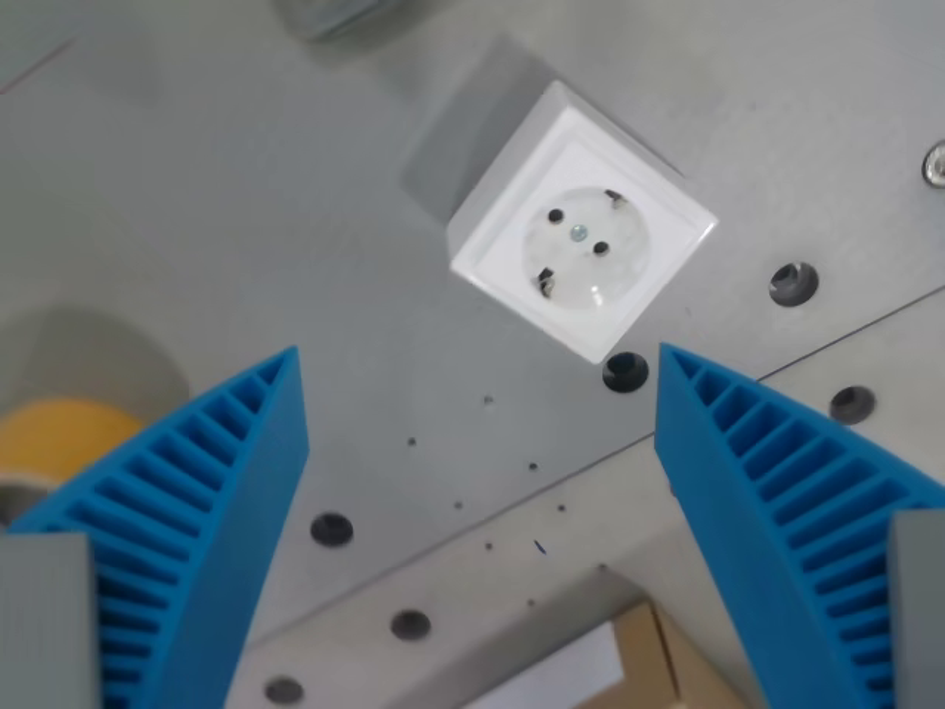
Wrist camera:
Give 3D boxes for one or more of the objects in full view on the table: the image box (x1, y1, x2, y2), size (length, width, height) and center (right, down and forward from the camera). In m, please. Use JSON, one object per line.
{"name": "white power socket", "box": [447, 81, 718, 363], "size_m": [0.062, 0.062, 0.051], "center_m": [0.033, -0.046, 0.299]}

